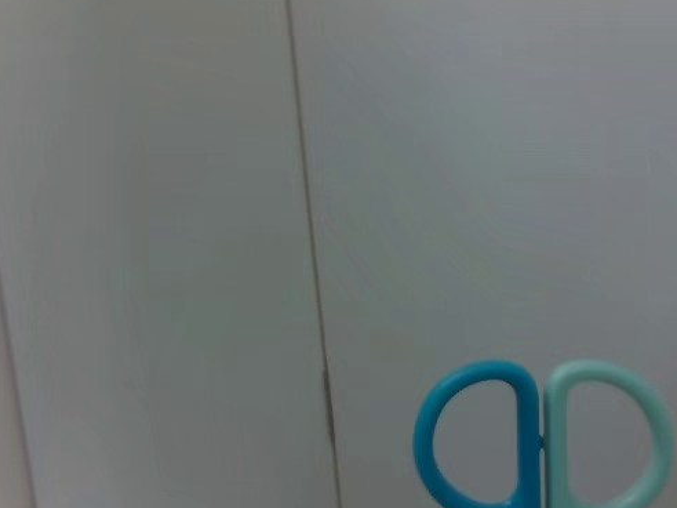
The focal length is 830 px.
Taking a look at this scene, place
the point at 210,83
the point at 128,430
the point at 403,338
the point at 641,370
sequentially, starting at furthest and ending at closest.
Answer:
the point at 128,430 → the point at 210,83 → the point at 403,338 → the point at 641,370

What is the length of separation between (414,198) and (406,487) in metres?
0.165

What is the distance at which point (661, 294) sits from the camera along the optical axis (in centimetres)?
36.6

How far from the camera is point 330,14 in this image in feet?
1.610

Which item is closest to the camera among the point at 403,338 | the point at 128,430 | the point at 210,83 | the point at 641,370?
the point at 641,370

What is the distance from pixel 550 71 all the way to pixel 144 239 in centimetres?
33.2

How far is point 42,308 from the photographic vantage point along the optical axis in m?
0.731

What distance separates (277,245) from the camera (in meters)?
0.525

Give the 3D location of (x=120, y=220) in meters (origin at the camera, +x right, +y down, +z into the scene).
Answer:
(-0.165, -0.025, 0.634)

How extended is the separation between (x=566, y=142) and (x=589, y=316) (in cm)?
8.3

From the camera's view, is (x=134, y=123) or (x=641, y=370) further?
(x=134, y=123)

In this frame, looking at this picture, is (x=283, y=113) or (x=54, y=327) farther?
(x=54, y=327)

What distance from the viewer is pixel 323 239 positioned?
50.1 centimetres

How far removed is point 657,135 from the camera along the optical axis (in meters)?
0.366

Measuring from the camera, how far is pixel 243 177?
1.773 ft

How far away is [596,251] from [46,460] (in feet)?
1.885

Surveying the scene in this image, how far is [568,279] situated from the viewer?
39.6 centimetres

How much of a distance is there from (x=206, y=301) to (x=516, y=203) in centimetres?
24.7

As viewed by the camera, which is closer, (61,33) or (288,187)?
(288,187)

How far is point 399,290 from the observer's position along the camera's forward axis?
46.5 cm

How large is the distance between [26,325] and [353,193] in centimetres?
41.0

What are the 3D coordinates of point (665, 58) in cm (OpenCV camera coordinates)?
(14.0, -8.4, 36.6)

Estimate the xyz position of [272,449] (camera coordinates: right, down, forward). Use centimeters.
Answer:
(-4.3, 12.8, 54.5)
